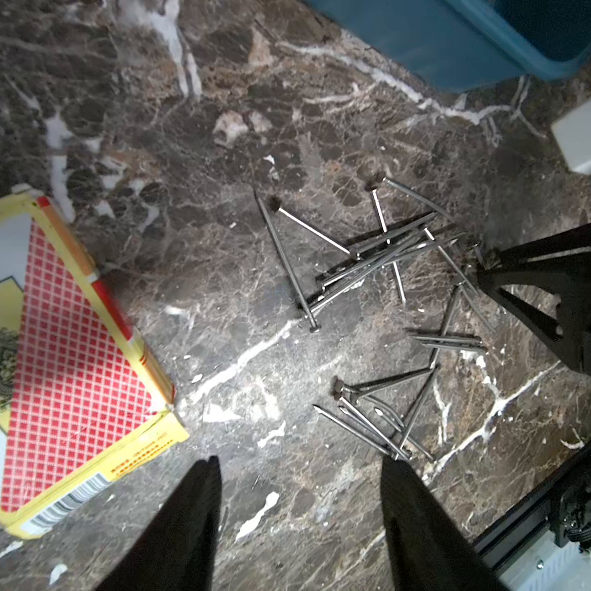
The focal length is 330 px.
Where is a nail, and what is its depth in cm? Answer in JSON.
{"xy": [263, 208], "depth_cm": 16.2}
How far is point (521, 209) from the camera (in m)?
0.261
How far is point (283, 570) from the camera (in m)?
0.203
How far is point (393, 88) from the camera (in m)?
0.190
